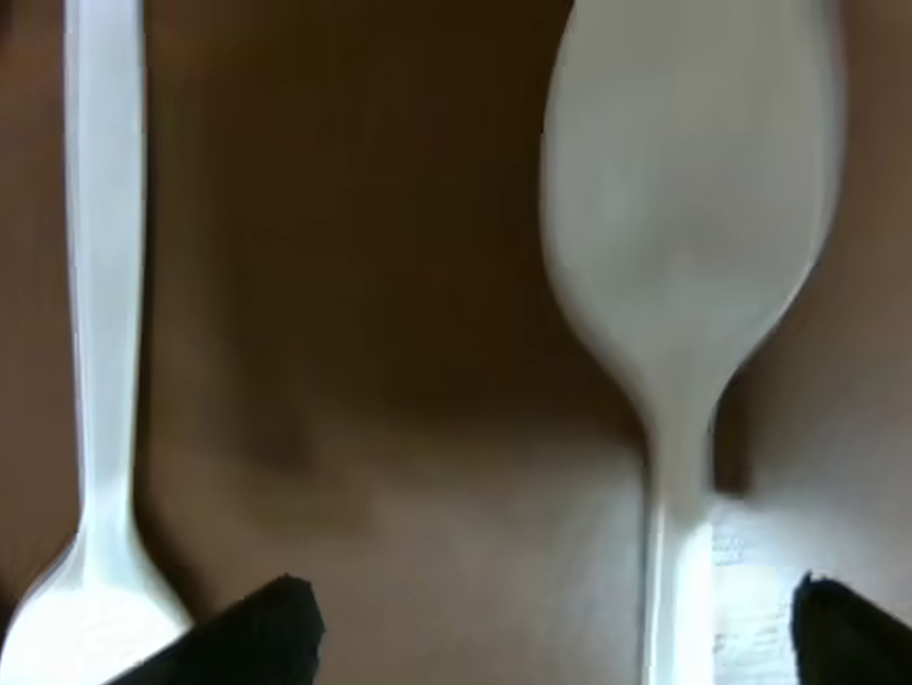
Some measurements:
The arm's lateral step to align the jaws with the smooth white handle near (107,86) is 6.4 cm left.
To line up with the white spoon near (694,107), the gripper must shift right.
For the fingertips to be even with the smooth white handle near (107,86), the arm must advance 3.6 cm.
The approach depth from the fingertips to the white spoon near (694,107) is about 2.4 cm.
In the wrist camera image, the vertical offset of the smooth white handle near (107,86) from the gripper's pointing line is 6.7 cm up.
To aim directly at the white spoon near (694,107), the end effector must shift, in its own camera frame, up.
